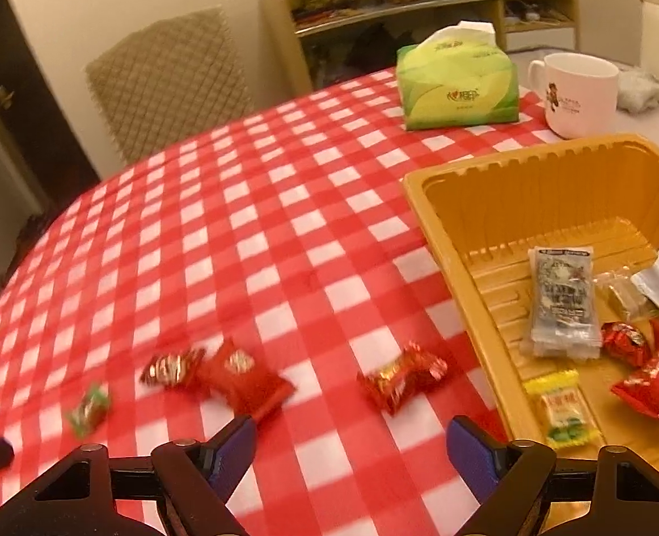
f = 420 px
The scene depth at point (607, 281) is 24.2 cm.
Relative to the camera, point (322, 55) sits at a depth of 130.4 cm.
Point (322, 55) lies at a distance from point (69, 74) of about 84.9 cm.
The estimated depth of point (342, 109) from the camera is 57.5 cm.
Along the camera's viewing axis, point (274, 26) is 110.0 cm out.
The 3D distance between point (274, 26) and point (607, 281) comes to 117.3 cm.
